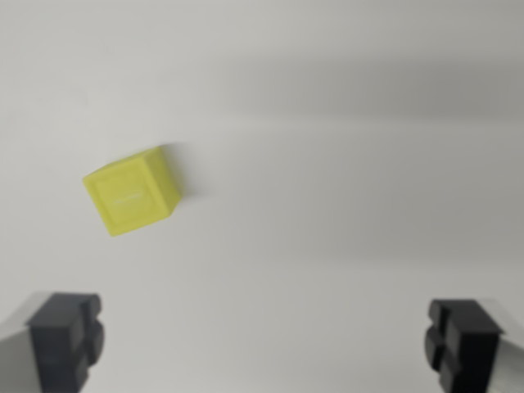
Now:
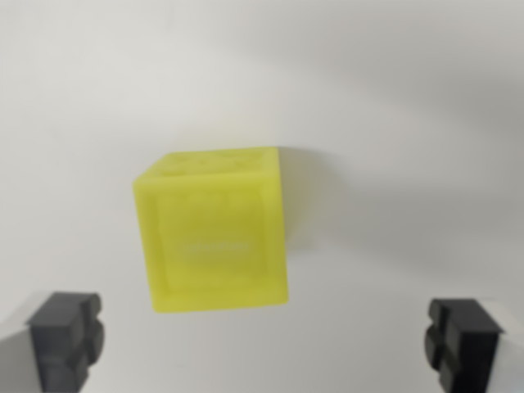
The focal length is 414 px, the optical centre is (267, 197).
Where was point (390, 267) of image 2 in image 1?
[241, 192]
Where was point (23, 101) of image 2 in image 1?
[29, 158]
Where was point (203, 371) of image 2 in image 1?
[164, 277]
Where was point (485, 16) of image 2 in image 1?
[234, 53]
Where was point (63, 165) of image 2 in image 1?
[57, 184]
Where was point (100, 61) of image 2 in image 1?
[59, 128]
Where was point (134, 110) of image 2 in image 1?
[82, 147]
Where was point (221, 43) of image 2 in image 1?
[113, 103]
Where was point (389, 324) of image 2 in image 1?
[253, 224]
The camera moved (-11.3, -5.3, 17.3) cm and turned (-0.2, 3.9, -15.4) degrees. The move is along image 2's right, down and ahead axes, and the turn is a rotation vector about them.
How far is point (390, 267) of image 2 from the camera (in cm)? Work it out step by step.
Match in image 1: (241, 192)
Lens distortion: small
Corrected for the turn = (241, 192) rotated by (0.2, -3.9, 15.4) degrees = (215, 180)
Shift in x = 215 - 390 = -175 px
Pixels from centre = 215 - 267 = -52 px
Depth = (focal length * move right - pixels from centre * move ahead) / shift = (414 * (-11.3) - (-52) * 17.3) / (-175) = (-4678.2 - (-899.6)) / (-175) = -3778.6 / (-175) = 21.6 cm
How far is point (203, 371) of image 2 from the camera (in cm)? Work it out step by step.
Match in image 1: (164, 277)
Lens distortion: small
Corrected for the turn = (164, 277) rotated by (0.2, -3.9, 15.4) degrees = (116, 243)
Shift in y = 243 - 371 = -128 px
Pixels from centre = 243 - 197 = 46 px
Depth = (focal length * move down - pixels from centre * move ahead) / shift = (414 * (-5.3) - 46 * 17.3) / (-128) = (-2194.2 - 795.8) / (-128) = -2990 / (-128) = 23.4 cm
